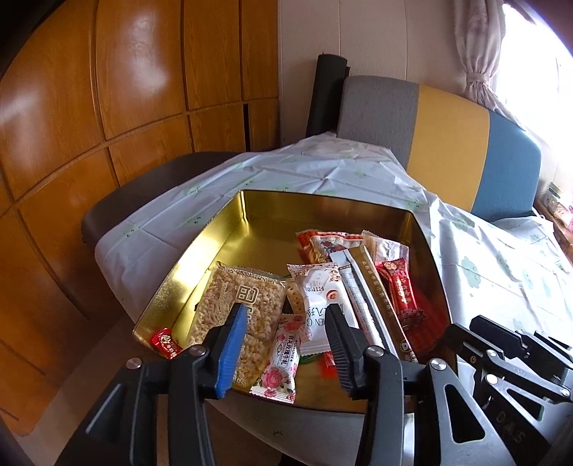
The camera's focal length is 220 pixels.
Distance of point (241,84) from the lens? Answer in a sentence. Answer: I'd say 91.6 centimeters.
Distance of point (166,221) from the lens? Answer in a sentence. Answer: I'd say 37.9 centimeters.
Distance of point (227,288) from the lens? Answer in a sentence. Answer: I'd say 19.2 centimeters.
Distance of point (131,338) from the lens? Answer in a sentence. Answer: I'd say 69.2 centimeters.
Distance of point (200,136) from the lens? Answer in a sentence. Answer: I'd say 85.7 centimeters.
